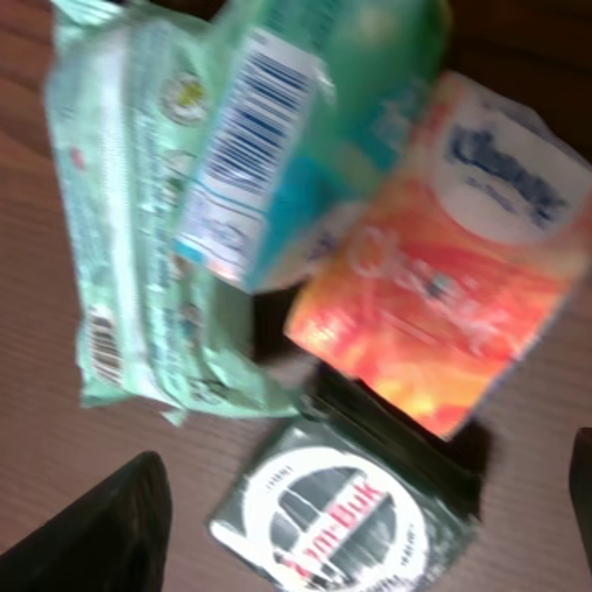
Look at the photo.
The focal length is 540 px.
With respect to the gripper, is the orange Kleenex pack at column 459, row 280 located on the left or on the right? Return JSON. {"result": "right"}
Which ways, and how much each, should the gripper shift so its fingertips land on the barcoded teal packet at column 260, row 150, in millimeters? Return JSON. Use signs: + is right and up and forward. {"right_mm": -18, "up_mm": 54, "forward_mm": 33}
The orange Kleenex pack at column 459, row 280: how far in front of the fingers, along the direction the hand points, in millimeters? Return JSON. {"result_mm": 41}
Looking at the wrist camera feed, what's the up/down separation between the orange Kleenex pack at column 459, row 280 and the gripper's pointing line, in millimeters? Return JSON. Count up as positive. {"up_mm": 23}
